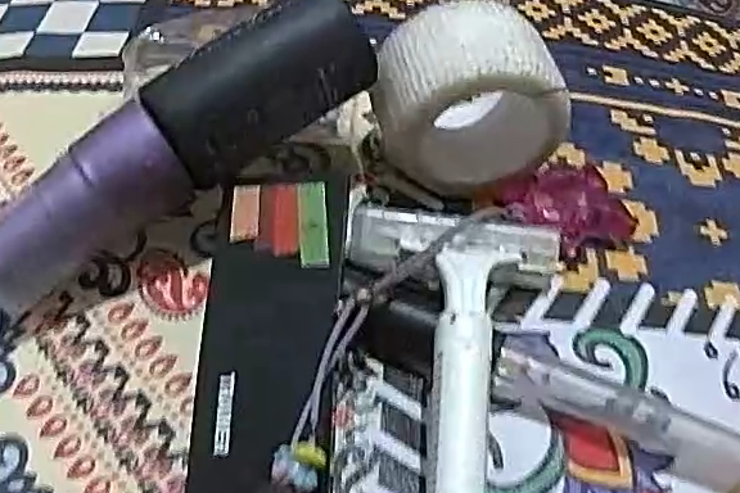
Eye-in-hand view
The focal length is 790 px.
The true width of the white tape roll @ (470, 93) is 0.037 meters.
